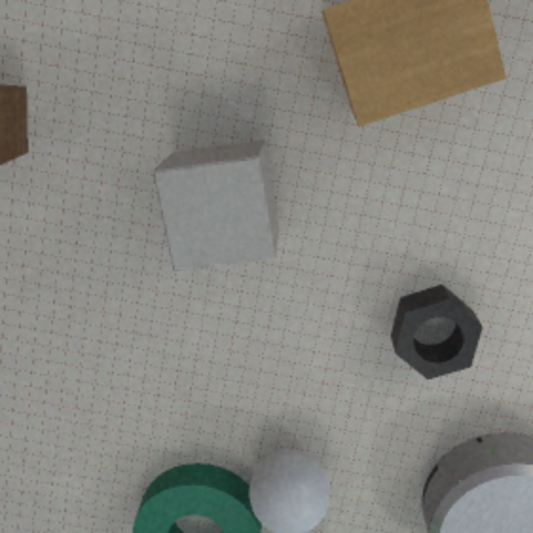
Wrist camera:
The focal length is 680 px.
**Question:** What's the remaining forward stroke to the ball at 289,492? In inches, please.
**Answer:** It's 8.0 inches.

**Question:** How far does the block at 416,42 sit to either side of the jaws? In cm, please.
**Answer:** Approximately 5.7 centimeters right.

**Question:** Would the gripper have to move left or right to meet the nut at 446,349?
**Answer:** Right, that's it.

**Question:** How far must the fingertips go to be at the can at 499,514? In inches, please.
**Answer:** Something like 11.4 inches.

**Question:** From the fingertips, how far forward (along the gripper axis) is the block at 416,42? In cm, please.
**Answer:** Close to 19.6 centimeters.

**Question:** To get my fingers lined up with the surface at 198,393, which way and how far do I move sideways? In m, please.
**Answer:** About 0.041 meters left, I think.

